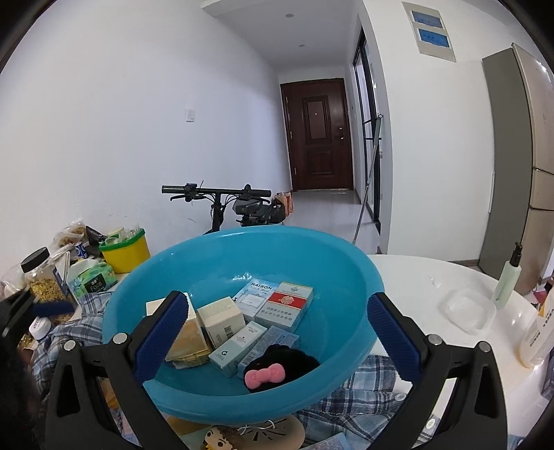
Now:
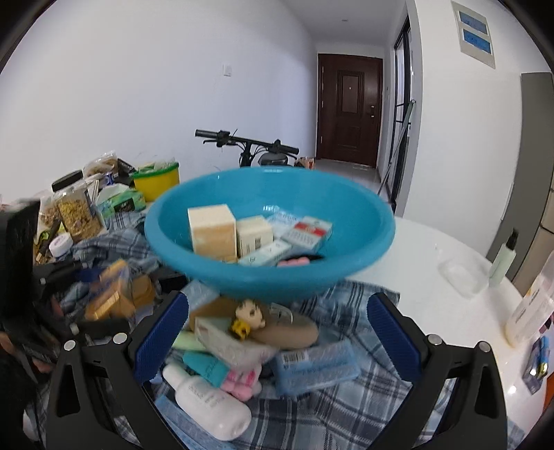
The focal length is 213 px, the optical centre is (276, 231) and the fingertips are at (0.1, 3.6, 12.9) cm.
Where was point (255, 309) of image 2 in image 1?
[223, 441]
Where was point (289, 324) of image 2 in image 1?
[267, 442]
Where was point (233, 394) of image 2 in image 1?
out of view
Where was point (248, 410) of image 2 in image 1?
out of view
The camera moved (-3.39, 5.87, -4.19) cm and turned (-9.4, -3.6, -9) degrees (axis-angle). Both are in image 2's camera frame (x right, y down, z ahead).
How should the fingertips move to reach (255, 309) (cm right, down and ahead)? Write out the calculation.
In image 1: (223, 441)
Lens distortion: too large to triangulate
Estimated depth ≈ 15.2 cm
Right of the camera ≈ -1.6 cm
Down from the camera ≈ 5.9 cm
From the fingertips = (right, down, depth) - fingertips = (-1.6, 5.9, 15.2) - (0.1, 3.6, 12.9) = (-1.7, 2.3, 2.3) cm
Is that point where the fingertips would close? no
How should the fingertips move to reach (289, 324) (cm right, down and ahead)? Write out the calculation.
In image 1: (267, 442)
Lens distortion: too large to triangulate
Estimated depth ≈ 18.2 cm
Right of the camera ≈ 1.3 cm
Down from the camera ≈ 8.5 cm
From the fingertips = (right, down, depth) - fingertips = (1.3, 8.5, 18.2) - (0.1, 3.6, 12.9) = (1.2, 4.9, 5.3) cm
Is that point where the fingertips would close? no
